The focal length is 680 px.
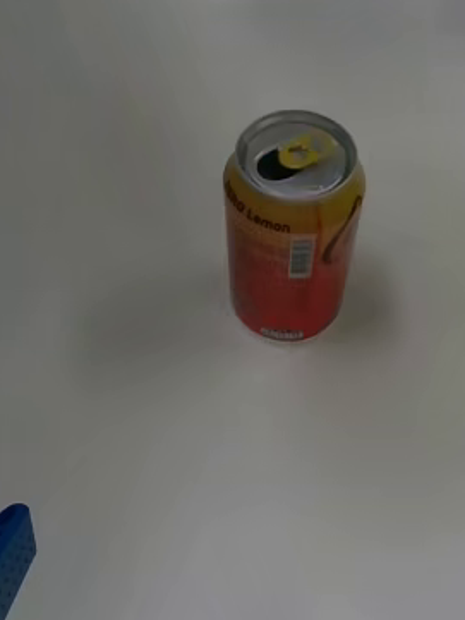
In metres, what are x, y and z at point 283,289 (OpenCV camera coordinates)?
(0.026, -0.010, 0.335)

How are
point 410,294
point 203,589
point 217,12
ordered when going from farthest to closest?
1. point 217,12
2. point 410,294
3. point 203,589

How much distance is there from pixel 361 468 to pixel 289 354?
75mm

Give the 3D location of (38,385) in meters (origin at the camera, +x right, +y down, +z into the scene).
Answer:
(-0.103, 0.040, 0.368)

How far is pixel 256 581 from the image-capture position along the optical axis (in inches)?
12.49

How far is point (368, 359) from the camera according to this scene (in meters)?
0.379

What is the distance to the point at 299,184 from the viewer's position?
290 millimetres

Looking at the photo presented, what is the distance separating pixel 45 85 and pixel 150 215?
142mm

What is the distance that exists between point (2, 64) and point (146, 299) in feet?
0.760

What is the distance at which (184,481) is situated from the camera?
1.125 ft

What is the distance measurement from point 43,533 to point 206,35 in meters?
0.383

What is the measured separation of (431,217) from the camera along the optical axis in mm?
433

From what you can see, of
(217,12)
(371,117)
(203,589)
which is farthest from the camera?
(217,12)

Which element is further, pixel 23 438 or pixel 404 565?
pixel 23 438

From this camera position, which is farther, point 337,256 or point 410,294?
point 410,294

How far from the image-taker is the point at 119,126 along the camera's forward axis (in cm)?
47.3

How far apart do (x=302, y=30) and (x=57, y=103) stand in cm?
20.0

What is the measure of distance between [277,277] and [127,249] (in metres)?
0.126

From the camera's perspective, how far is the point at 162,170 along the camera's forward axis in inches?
17.82

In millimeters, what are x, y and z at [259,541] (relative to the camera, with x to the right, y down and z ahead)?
(13, 113, 327)

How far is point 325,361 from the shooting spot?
0.379 meters

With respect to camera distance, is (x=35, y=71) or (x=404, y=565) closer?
(x=404, y=565)

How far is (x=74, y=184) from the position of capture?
44.4 cm
